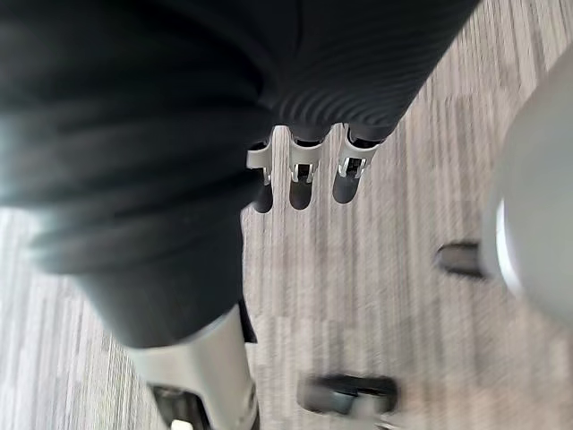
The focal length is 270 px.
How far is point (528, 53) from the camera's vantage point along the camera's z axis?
1.763ft

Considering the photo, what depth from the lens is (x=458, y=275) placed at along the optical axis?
0.53m

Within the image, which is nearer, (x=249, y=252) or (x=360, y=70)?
(x=360, y=70)

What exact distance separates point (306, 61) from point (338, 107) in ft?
0.08

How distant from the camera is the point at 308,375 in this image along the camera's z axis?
0.62 m

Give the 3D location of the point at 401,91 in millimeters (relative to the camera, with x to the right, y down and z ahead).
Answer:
(37, -41, 82)

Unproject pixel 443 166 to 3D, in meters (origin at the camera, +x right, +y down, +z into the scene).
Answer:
(0.342, -0.125, 0.565)

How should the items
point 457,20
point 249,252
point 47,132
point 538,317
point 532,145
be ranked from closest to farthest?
point 47,132, point 457,20, point 532,145, point 538,317, point 249,252

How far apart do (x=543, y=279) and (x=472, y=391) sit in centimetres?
50.9

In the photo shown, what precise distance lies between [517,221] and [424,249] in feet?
1.48

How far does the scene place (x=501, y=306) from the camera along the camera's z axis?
1.640ft

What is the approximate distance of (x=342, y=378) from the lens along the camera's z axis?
0.59 meters

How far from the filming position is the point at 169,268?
0.176 feet

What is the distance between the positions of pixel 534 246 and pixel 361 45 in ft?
0.48

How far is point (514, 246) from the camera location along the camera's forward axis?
14.9 centimetres

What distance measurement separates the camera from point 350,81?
73mm

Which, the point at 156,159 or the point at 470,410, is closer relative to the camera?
the point at 156,159

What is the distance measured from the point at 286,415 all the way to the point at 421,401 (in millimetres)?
293

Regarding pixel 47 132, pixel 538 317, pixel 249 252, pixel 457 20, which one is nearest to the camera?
pixel 47 132

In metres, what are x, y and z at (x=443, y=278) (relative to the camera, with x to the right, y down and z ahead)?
(0.326, 0.103, 0.540)

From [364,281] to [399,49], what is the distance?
0.57 m

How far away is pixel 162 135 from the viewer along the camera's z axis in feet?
0.15

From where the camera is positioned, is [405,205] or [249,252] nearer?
[405,205]
